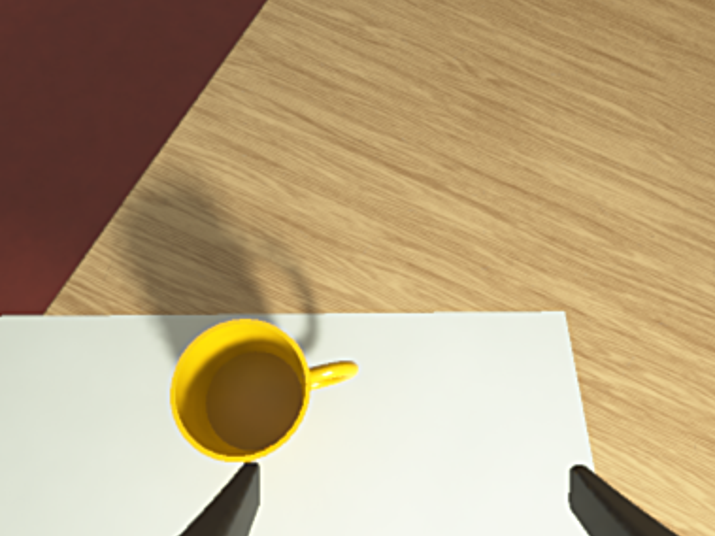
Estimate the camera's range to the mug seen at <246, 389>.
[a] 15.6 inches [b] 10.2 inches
[a] 15.6 inches
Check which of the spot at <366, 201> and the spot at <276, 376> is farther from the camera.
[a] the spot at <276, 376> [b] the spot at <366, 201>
[b] the spot at <366, 201>
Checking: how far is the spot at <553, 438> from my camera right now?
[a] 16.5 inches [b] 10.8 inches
[a] 16.5 inches
